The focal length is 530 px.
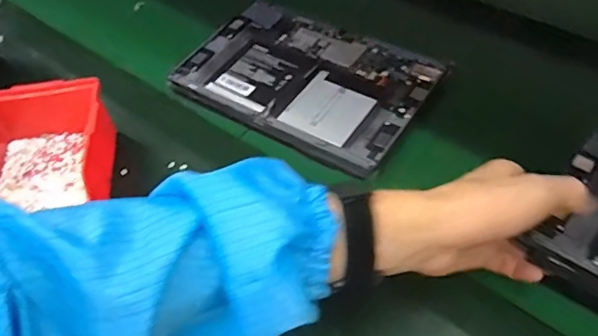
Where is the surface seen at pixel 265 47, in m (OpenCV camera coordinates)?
(-0.037, -0.135, 0.595)

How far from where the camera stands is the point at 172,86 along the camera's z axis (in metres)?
0.575

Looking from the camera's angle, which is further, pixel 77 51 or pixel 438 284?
pixel 77 51

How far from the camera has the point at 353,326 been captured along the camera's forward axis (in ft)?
1.287

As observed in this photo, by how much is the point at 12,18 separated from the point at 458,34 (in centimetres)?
51.9

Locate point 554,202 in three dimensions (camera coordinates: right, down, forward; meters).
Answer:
(0.156, 0.021, 0.325)

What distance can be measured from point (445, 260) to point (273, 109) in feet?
0.850

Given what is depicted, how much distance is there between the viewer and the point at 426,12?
2.127ft

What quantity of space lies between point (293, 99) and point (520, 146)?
22.1cm

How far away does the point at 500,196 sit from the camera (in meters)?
0.316

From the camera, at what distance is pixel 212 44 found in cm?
60.6

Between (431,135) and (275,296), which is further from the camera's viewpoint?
(431,135)

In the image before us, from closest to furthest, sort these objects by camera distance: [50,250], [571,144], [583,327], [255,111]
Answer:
1. [50,250]
2. [583,327]
3. [571,144]
4. [255,111]

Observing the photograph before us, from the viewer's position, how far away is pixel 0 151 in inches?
20.31

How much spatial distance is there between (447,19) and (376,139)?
23.0 centimetres

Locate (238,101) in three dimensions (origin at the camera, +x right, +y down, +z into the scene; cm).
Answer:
(-6.3, -6.9, 54.4)

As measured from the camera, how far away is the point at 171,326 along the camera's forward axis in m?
0.319

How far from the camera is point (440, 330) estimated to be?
390 mm

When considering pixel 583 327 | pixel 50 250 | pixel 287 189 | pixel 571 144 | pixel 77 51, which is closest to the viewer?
pixel 50 250

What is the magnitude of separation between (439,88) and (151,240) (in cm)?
37.5

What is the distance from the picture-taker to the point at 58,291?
0.255m

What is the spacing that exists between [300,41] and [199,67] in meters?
0.116

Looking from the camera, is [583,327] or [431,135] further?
[431,135]
